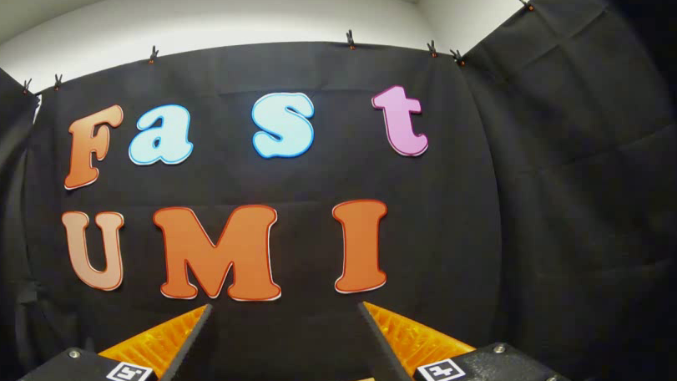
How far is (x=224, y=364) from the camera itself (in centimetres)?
59.4

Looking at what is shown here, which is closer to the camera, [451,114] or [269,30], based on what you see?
[451,114]

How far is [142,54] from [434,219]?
5.313 ft

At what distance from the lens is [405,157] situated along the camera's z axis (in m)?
0.81

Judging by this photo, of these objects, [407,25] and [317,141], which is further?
[407,25]

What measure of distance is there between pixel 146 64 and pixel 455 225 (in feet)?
4.29

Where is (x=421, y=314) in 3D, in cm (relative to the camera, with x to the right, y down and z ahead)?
(26.7, 42.1, 72.7)

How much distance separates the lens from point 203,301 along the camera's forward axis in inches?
24.71

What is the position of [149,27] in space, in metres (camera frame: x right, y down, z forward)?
(-1.072, -1.166, 1.075)

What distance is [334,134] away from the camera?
780mm

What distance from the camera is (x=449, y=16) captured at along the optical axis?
5.045 ft

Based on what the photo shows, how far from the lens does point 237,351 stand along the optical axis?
611 millimetres

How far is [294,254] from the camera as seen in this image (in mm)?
687

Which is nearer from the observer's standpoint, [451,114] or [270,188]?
[270,188]

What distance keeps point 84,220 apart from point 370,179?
0.94m

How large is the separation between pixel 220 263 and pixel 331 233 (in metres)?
0.31

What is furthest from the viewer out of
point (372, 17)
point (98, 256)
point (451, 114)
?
point (372, 17)

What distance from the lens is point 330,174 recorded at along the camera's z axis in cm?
74.9

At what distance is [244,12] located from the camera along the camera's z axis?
129.2 cm

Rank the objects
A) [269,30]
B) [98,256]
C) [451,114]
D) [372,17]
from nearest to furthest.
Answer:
[98,256], [451,114], [269,30], [372,17]

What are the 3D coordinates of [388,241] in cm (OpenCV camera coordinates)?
(14.3, 16.1, 74.3)

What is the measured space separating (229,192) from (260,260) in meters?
0.22

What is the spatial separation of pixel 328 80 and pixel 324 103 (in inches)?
4.46
